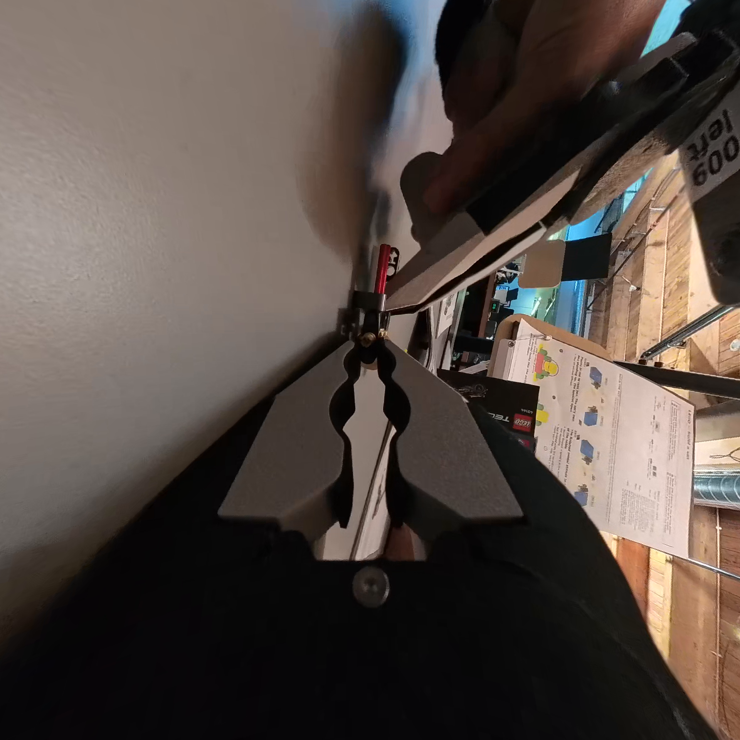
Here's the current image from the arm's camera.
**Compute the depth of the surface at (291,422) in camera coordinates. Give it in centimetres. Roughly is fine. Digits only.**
9

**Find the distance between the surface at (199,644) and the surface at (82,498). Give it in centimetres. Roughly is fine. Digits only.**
3

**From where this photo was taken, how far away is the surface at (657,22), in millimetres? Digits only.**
4351

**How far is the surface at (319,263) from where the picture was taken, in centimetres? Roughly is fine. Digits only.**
12

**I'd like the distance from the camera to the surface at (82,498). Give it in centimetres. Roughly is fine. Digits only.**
6

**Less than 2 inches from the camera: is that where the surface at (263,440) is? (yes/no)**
No

